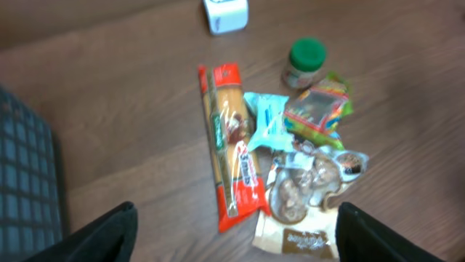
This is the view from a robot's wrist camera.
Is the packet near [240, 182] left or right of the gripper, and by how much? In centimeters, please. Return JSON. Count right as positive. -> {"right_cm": 1.1}
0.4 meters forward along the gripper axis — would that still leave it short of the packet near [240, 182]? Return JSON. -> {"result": false}
